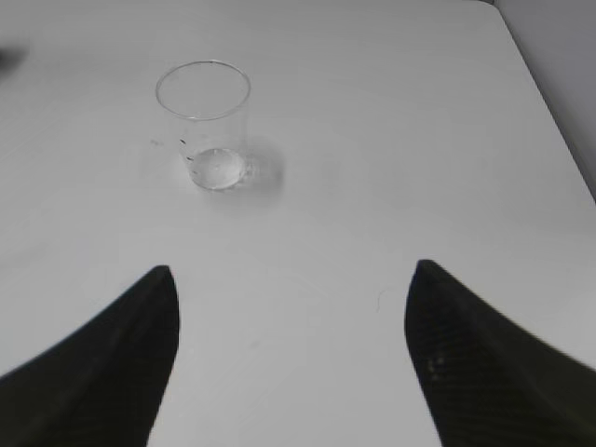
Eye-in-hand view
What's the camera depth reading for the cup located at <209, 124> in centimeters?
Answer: 33.2 cm
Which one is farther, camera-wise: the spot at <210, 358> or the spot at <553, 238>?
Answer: the spot at <553, 238>
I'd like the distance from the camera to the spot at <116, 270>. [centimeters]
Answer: 35.2 cm
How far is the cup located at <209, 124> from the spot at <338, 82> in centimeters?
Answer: 21.7 cm
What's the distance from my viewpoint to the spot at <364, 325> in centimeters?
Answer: 33.0 cm
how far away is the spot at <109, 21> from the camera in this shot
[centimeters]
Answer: 56.1 cm
